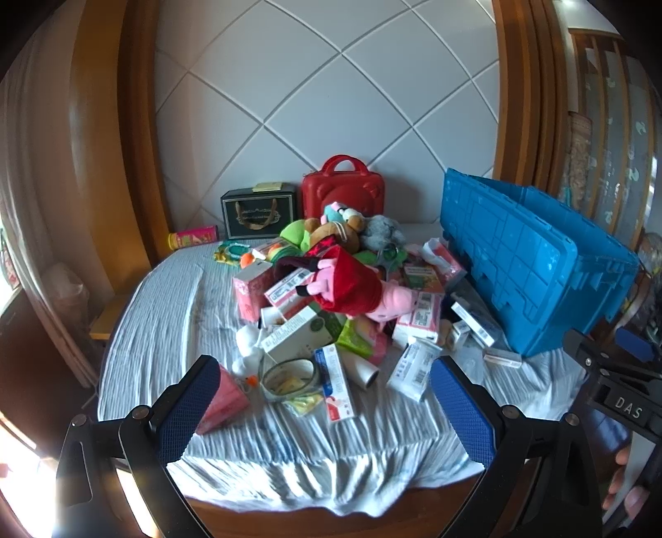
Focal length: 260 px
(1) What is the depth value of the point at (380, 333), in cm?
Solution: 51.7
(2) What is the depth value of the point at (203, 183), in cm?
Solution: 91.0
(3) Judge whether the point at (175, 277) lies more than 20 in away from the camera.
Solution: yes
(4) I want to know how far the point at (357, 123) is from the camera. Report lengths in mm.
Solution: 852
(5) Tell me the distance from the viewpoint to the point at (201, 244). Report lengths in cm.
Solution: 92.2
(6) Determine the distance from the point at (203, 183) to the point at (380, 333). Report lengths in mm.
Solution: 894
